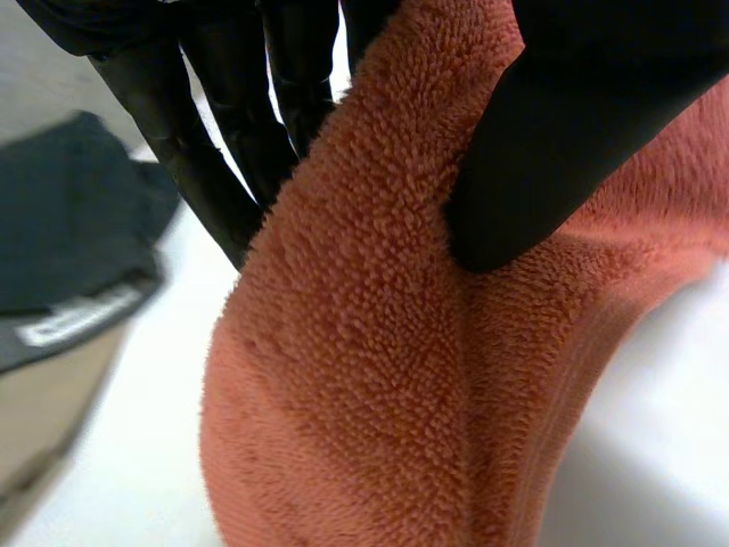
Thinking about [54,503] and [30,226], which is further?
[30,226]

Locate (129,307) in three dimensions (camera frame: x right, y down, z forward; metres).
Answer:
(-0.167, 0.021, 0.314)

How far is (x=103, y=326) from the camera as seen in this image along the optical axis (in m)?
0.303

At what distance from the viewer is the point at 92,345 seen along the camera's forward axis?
11.55 inches

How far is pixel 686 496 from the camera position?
0.573ft

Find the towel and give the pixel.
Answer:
(376, 377)

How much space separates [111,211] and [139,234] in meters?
0.034

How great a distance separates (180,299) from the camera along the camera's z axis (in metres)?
0.310

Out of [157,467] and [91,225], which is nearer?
[157,467]

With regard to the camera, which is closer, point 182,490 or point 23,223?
point 182,490

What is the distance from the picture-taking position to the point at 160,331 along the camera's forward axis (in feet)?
0.970

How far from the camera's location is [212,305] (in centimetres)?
29.8

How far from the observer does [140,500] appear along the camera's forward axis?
0.753ft

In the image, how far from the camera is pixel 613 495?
0.180 metres

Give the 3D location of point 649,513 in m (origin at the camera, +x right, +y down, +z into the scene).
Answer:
(0.112, 0.093, 0.174)

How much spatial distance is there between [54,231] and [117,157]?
9.7cm

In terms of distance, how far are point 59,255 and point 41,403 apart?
108 millimetres

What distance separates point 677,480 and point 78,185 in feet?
1.402
